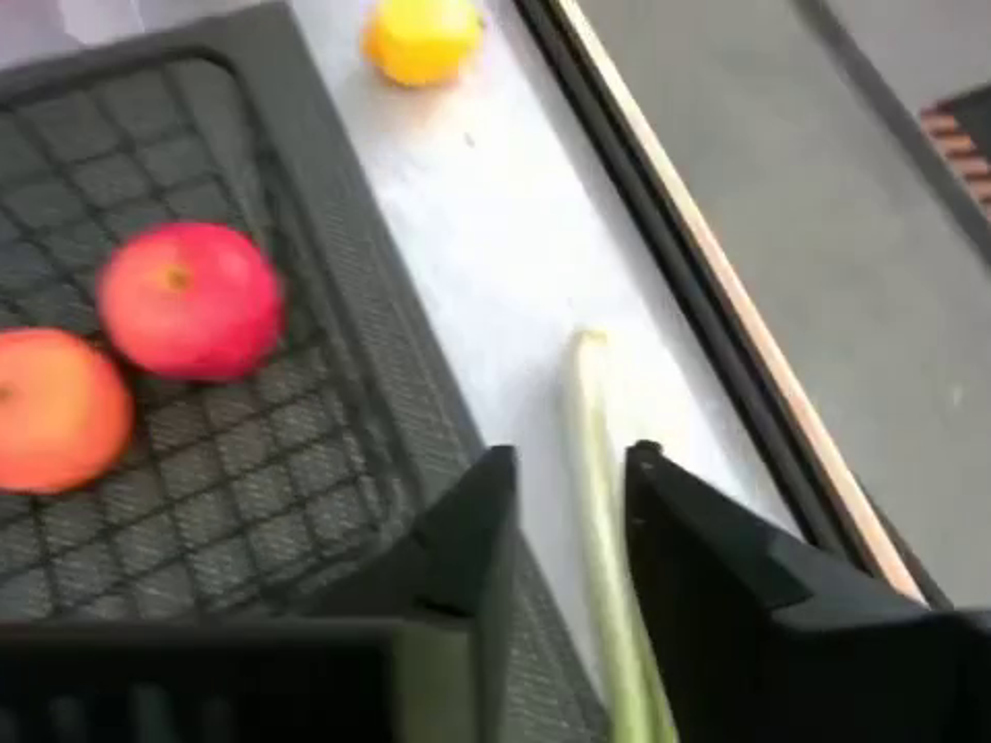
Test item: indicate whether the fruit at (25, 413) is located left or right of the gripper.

Aligning the TCP with the fruit at (25, 413) requires a shift to the left.

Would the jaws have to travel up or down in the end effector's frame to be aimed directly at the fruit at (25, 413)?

To aim directly at the fruit at (25, 413), the end effector must shift, in its own frame, down.

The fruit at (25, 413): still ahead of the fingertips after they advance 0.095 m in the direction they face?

yes

